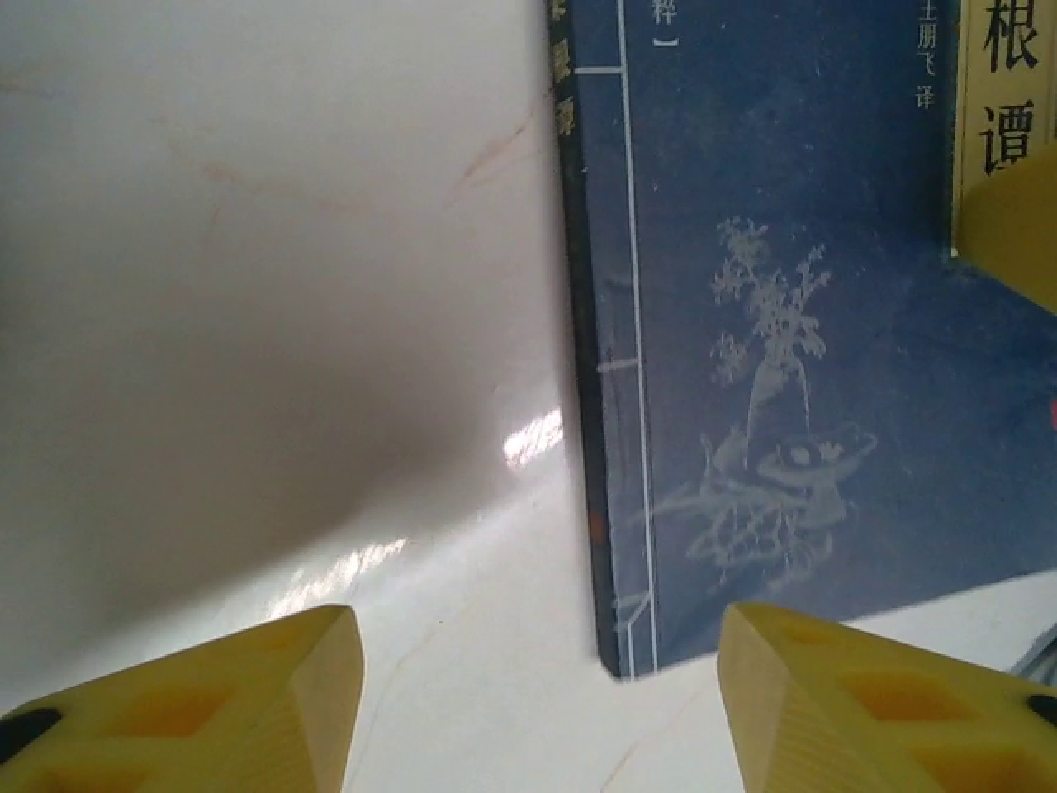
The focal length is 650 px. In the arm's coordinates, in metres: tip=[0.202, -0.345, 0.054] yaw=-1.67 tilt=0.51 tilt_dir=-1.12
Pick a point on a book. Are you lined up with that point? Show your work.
Book: pixel (793, 331)
Going straight down, the gripper lands at: (471, 558)
Error right in the image ≈ 0.064 m
Error up in the image ≈ 0.040 m
Image right, in the arm's axes = (cos(yaw), sin(yaw)) = (cos(-1.67), sin(-1.67)) = (-0.099, -0.995)
Image up, in the arm's axes = (-sin(yaw), cos(yaw)) = (0.995, -0.099)
Move = error right × image right + error up × image up = 0.064 × (-0.099, -0.995) + 0.040 × (0.995, -0.099) = (0.033, -0.068) m
Target = tip + move = (0.202, -0.345) + (0.033, -0.068) = (0.235, -0.413) m
Distance to move = √(0.033² + (-0.068)²) = 0.076 m
Lined up (within 0.02 m)? 0.076 ≥ 0.02, so no
